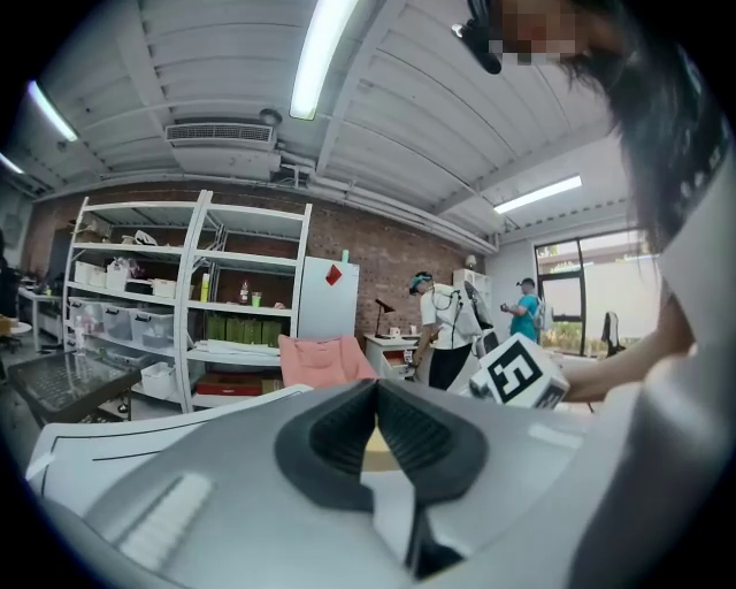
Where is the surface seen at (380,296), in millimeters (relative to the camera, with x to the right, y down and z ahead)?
(136, 38, 2666)

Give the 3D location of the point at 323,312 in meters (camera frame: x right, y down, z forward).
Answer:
(-0.444, 0.174, 1.581)

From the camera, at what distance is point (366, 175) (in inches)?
88.11

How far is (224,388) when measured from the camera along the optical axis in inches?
47.90

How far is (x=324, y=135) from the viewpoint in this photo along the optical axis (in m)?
1.531

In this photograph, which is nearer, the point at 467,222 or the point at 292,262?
the point at 292,262

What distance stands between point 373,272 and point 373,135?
1811 mm

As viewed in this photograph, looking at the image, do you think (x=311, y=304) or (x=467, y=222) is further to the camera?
(x=467, y=222)

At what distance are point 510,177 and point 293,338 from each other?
2982 millimetres

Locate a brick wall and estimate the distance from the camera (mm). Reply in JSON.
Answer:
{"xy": [390, 260], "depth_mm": 2758}

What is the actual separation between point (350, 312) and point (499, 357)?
1.584 m

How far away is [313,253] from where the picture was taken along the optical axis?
225.3 cm

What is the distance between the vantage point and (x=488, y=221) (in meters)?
3.020

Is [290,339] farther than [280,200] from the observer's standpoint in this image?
No

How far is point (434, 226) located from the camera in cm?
278.6

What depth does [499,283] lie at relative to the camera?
3574 mm

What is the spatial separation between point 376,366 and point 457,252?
2875 mm

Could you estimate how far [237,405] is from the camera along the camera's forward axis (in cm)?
38.3
